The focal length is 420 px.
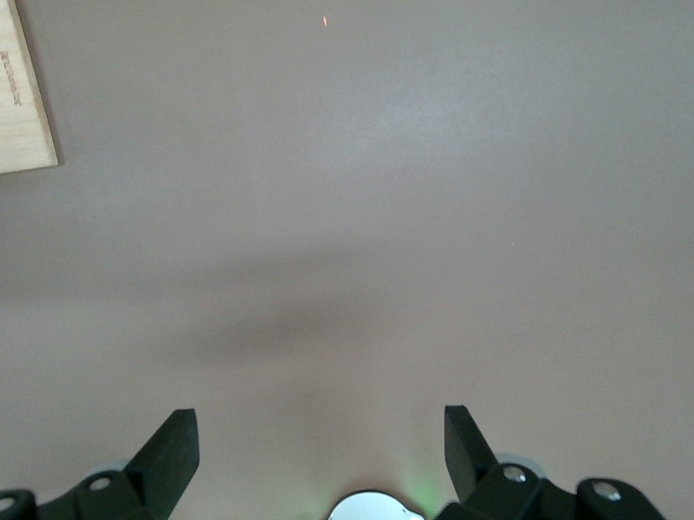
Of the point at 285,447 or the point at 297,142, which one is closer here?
the point at 297,142

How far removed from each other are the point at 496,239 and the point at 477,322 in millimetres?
130

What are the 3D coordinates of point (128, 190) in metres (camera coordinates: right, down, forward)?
(-0.329, -0.107, 0.619)

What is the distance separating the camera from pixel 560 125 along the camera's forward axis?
0.59 metres

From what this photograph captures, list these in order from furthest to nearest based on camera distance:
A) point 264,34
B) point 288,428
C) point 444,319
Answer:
point 288,428 → point 444,319 → point 264,34

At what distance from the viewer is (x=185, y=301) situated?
652mm

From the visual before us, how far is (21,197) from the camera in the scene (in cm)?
62.5

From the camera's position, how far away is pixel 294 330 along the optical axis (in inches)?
25.89

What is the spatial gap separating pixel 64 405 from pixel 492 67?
85.2cm

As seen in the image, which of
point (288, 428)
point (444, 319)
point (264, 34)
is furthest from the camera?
point (288, 428)

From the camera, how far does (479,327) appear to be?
2.129 feet

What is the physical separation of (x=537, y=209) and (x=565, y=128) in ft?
0.39

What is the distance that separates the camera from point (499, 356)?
0.66m

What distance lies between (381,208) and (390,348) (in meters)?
0.22

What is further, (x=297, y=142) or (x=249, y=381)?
(x=249, y=381)

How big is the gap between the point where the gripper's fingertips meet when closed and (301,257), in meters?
0.48

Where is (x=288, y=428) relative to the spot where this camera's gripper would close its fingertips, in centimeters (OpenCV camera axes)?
(-9.0, 21.7, 52.9)

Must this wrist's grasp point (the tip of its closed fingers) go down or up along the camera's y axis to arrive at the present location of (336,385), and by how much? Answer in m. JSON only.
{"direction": "down", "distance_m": 0.139}

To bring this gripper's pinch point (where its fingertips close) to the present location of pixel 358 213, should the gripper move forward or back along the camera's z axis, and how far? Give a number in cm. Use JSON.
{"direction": "forward", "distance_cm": 45.5}

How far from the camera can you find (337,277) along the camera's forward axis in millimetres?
639

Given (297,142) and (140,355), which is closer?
(297,142)

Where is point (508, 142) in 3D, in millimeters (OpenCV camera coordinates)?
(224, -169, 592)

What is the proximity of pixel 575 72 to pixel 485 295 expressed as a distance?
33.6 centimetres

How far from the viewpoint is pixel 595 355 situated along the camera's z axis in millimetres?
653

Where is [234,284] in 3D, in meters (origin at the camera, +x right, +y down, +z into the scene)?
(-0.177, 0.035, 0.645)

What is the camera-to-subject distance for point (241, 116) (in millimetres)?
595

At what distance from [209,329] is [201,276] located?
0.284 ft
